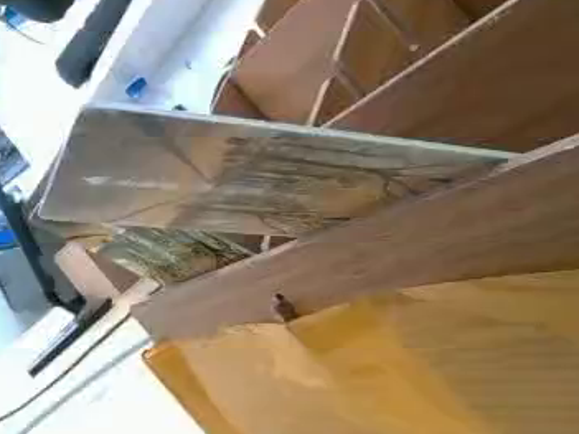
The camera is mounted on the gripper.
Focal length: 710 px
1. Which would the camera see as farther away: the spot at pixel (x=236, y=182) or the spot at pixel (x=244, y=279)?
The spot at pixel (x=244, y=279).
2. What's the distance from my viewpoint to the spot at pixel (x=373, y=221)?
Around 117 mm.
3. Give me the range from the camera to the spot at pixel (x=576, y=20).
Around 107 mm.
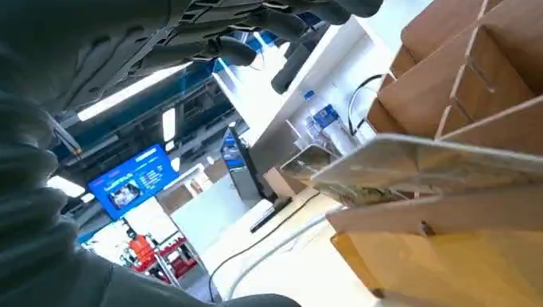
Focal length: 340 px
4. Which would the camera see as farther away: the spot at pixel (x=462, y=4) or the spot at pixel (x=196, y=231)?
The spot at pixel (x=196, y=231).
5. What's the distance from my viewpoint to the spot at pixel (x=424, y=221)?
Around 133 mm.
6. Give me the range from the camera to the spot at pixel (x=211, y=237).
Around 1578 mm.
